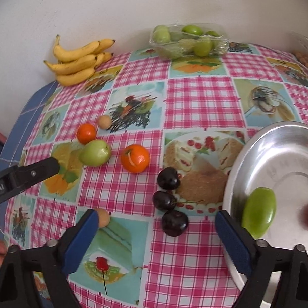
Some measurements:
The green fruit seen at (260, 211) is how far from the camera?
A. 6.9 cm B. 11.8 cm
B

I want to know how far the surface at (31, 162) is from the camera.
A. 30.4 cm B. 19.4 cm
A

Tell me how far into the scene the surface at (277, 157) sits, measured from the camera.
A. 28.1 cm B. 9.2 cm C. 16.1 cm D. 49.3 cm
C

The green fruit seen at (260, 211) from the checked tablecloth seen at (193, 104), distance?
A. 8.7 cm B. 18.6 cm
B

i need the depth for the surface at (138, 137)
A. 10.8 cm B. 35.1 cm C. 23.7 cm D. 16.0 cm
C

